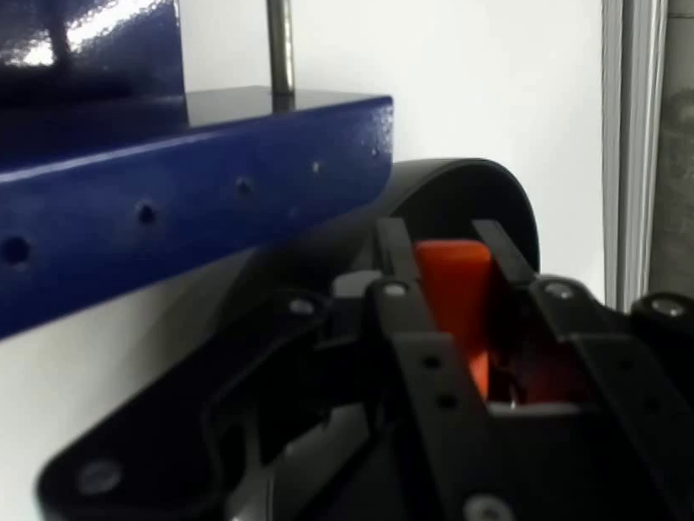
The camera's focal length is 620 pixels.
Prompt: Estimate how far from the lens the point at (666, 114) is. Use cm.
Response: Depth: 56.5 cm.

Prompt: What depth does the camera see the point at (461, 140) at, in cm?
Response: It's roughly 34.9 cm from the lens.

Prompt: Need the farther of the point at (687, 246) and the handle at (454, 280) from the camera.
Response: The point at (687, 246).

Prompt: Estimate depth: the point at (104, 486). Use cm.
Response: That's 7.7 cm.

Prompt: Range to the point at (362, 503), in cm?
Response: It's about 7.9 cm away.

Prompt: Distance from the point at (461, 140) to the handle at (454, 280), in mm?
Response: approx 220 mm

